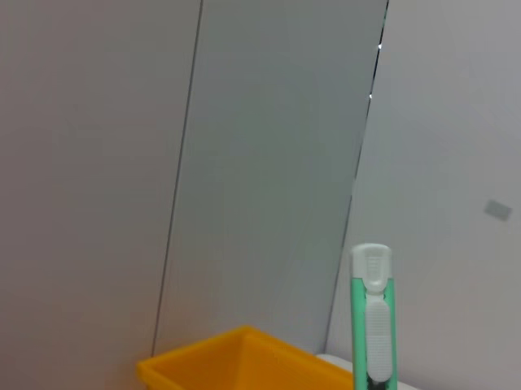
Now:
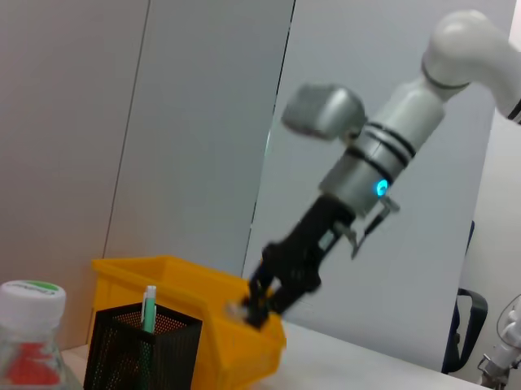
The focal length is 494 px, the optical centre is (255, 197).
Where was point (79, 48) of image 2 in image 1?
[95, 17]
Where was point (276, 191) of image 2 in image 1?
[377, 201]
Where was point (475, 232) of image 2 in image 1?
out of view
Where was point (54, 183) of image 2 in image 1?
[66, 256]
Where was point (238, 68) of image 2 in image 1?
[333, 34]
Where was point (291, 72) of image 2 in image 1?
[397, 35]
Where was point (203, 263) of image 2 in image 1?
[287, 311]
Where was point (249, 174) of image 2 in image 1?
[341, 180]
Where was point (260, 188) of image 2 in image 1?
[354, 196]
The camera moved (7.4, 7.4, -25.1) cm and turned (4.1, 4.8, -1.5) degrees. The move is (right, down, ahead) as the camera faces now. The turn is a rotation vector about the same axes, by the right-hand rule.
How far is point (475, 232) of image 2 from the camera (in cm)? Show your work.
Same point in image 1: out of view, so can't triangulate
Depth by eye ~ 241.8 cm
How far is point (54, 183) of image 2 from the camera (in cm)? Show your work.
Same point in image 1: (66, 256)
Lens distortion: small
With the camera's turn undone = (66, 256) rotated by (-4.1, -4.8, 1.5) degrees = (12, 289)
Shift in y = 289 - 183 = 106 px
Pixels from centre = 289 - 197 = 92 px
Depth = (focal length * move down - pixels from centre * move ahead) / shift = (494 * 7.4 - 92 * (-25.1)) / 106 = (3655.6 - (-2309.2)) / 106 = 5964.8 / 106 = 56.3 cm
